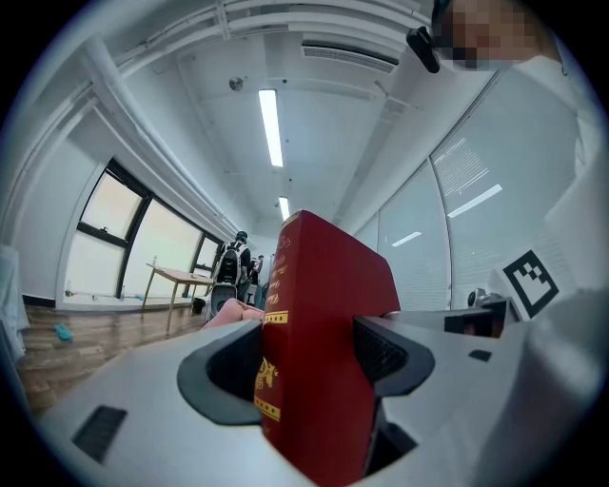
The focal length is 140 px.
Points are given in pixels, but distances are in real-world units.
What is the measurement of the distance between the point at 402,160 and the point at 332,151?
1286 millimetres

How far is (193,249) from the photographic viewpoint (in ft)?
9.171

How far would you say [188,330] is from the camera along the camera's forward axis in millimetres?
1527

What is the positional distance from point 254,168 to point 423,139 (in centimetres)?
310.6

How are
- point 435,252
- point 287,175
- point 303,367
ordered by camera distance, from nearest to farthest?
point 303,367 < point 435,252 < point 287,175

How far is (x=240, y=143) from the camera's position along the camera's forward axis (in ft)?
7.372

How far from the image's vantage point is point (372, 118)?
146.5 centimetres

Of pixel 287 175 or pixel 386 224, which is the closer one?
pixel 386 224

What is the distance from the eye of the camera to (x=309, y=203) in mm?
3992

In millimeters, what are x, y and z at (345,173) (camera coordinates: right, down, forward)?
(780, -1419, 2599)

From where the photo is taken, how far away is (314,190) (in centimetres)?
345.8

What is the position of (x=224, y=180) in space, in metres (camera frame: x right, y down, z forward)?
(-1.822, -1.446, 2.761)

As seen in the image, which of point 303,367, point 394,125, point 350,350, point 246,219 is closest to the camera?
point 303,367

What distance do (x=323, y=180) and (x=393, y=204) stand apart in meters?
1.882

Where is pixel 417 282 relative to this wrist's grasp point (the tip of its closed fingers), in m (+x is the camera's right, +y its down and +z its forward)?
(0.921, 0.263, 0.895)

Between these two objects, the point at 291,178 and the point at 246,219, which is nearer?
the point at 291,178

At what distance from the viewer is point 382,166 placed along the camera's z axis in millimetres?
2011

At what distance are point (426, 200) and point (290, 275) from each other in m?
1.482

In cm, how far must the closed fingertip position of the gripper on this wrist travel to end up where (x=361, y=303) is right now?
4.5

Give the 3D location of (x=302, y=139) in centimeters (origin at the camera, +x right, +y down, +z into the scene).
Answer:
(-7.3, -183.6, 214.4)

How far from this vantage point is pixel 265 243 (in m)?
4.868

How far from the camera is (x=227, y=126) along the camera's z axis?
188.1 cm

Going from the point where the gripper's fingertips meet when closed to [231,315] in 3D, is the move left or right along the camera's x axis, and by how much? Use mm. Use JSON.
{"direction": "left", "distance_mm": 437}

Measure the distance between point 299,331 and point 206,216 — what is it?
341.4 cm

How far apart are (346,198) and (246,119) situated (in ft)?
9.042

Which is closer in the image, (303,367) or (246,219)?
(303,367)

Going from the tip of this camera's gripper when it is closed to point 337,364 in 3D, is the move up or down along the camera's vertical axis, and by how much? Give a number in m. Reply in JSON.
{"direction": "down", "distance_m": 0.040}
